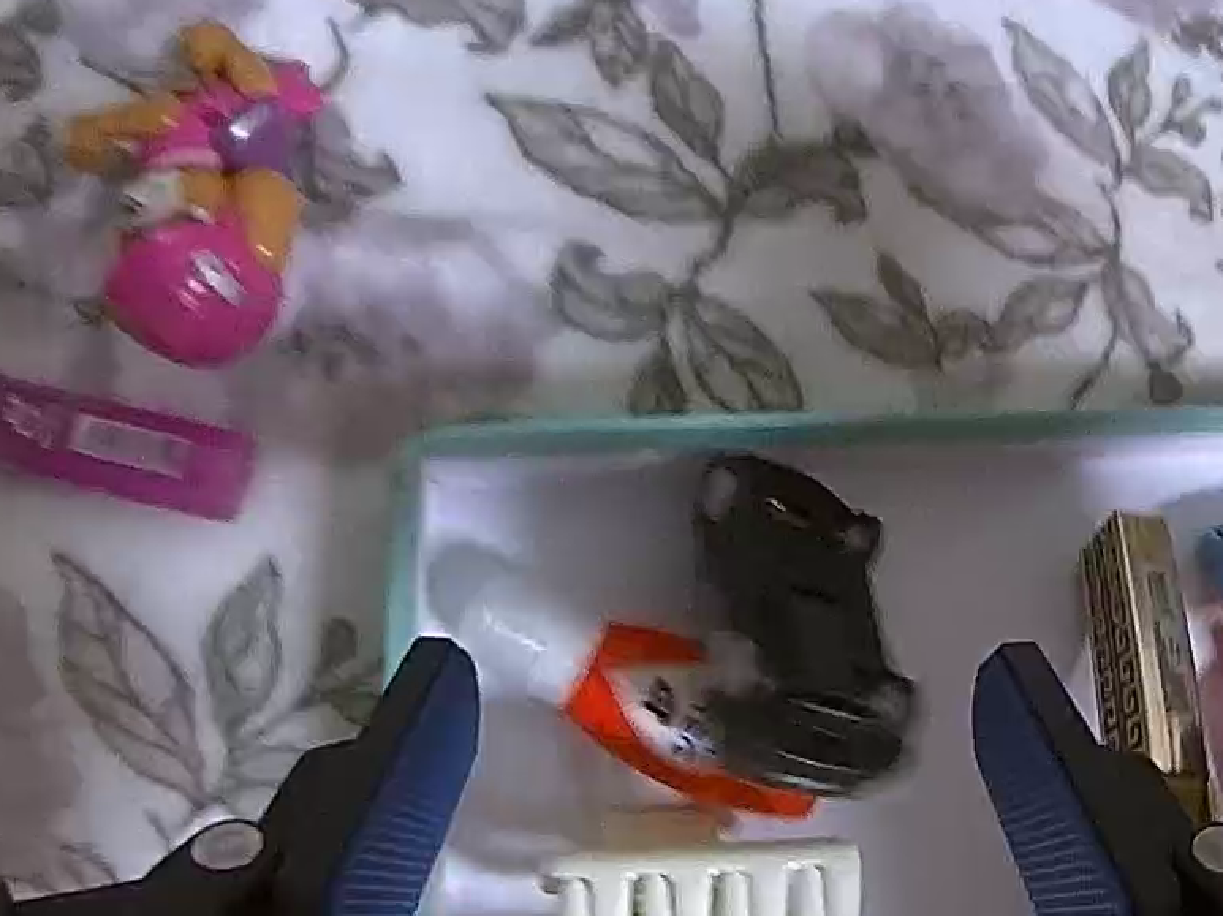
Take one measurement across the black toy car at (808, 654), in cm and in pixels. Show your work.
Physical span ≈ 6.1 cm
Opposite edges: (798, 472), (817, 794)
Span in pixels = √((817 - 798)² + (794 - 472)²) = 323 px
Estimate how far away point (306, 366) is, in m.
0.19
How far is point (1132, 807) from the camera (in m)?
0.08
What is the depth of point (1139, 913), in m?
0.07
